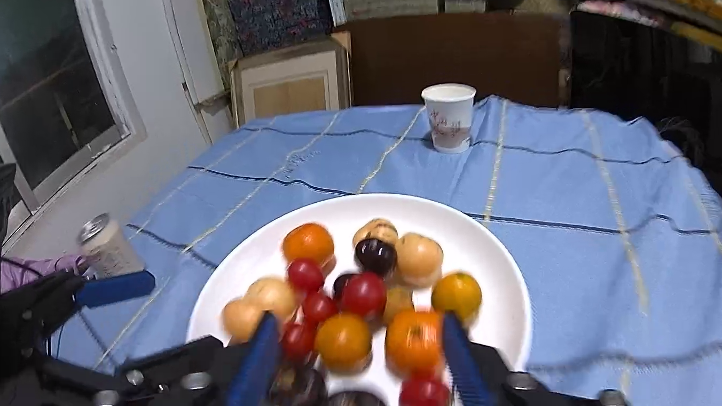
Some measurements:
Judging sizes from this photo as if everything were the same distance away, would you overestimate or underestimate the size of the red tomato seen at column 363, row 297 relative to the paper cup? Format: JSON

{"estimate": "overestimate"}

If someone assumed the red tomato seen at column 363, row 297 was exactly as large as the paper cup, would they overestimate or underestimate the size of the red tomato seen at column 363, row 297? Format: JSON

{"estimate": "overestimate"}

